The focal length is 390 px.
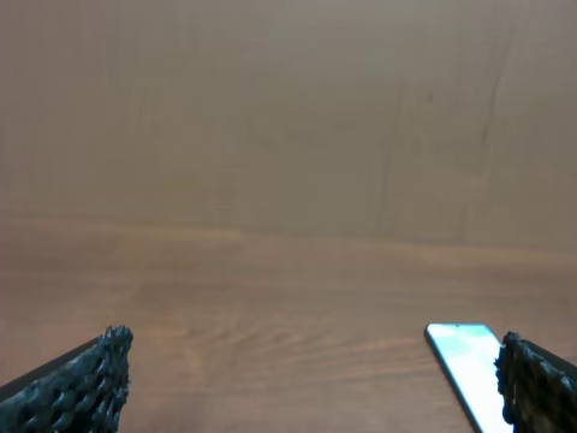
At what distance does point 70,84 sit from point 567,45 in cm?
72.4

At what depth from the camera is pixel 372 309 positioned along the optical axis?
1.512 ft

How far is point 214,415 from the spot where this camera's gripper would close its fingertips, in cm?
26.3

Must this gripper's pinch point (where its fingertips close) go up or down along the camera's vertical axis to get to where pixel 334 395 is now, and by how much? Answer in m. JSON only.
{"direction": "down", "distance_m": 0.124}

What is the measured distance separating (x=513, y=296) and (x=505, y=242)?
0.177m

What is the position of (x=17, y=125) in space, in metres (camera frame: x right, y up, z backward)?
(-0.391, 0.131, -0.592)

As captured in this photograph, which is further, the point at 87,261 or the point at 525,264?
the point at 525,264

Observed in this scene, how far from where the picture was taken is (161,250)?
1.862ft

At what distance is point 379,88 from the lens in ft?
1.867

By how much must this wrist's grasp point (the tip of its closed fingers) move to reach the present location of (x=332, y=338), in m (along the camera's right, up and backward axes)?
(0.041, -0.095, -0.316)

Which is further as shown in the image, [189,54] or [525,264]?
[525,264]

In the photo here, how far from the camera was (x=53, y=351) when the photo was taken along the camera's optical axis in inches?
14.69

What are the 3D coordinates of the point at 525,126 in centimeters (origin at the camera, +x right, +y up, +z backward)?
(37.4, 14.1, -58.5)

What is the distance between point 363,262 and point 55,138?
488 mm

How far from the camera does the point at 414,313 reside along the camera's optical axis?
46.0 centimetres

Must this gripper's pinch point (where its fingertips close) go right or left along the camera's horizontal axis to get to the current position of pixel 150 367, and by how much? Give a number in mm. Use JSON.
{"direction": "left", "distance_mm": 130}

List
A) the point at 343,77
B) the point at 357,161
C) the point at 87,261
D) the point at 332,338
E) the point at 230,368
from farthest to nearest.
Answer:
the point at 357,161
the point at 343,77
the point at 87,261
the point at 332,338
the point at 230,368

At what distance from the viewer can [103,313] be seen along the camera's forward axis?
429mm

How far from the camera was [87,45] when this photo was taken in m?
0.554

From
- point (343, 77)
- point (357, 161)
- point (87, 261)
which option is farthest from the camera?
point (357, 161)

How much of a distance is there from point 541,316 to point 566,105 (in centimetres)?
33.9

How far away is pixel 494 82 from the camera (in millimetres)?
563

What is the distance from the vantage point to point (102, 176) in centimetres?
61.8

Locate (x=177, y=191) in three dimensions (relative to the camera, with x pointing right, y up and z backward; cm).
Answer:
(-17.2, 3.8, -62.6)

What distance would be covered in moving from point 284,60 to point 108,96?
0.841 feet

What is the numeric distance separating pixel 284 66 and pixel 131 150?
26.0 centimetres

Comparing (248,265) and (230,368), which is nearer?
(230,368)
